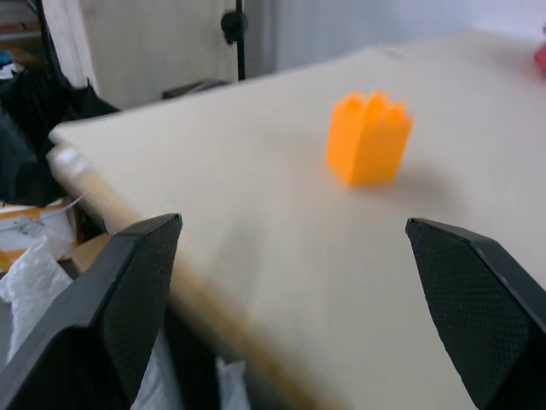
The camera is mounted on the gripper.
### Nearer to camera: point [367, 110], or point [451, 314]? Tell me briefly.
Point [451, 314] is nearer.

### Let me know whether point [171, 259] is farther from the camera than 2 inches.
yep

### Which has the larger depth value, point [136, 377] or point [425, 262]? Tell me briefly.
It's point [425, 262].

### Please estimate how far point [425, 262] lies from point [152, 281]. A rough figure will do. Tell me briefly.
Somewhere around 3 inches.

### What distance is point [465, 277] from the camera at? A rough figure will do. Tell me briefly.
Approximately 3 inches.

